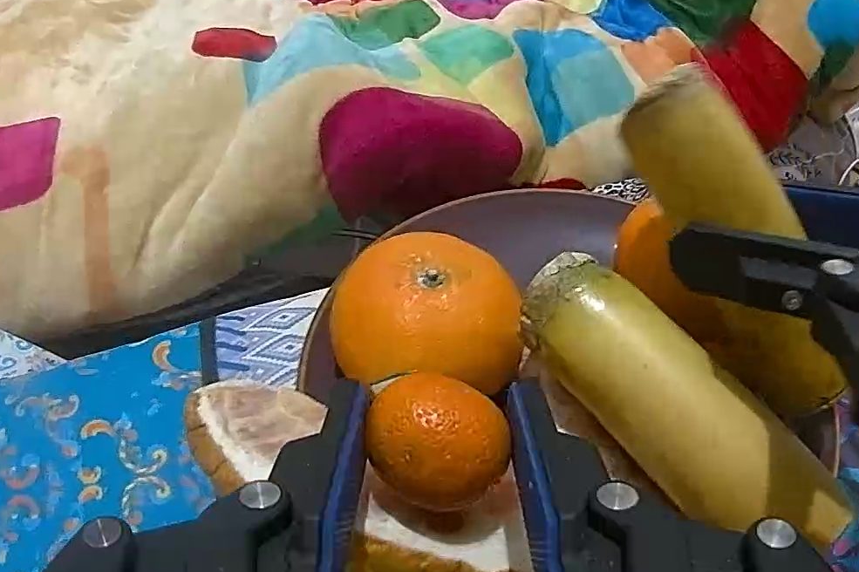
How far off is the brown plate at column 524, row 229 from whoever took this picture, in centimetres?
23.0
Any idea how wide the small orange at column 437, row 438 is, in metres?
0.030
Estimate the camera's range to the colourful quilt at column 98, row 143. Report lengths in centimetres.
33.7
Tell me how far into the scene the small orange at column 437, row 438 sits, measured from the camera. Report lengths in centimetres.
10.1
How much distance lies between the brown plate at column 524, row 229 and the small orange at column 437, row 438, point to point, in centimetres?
14.2
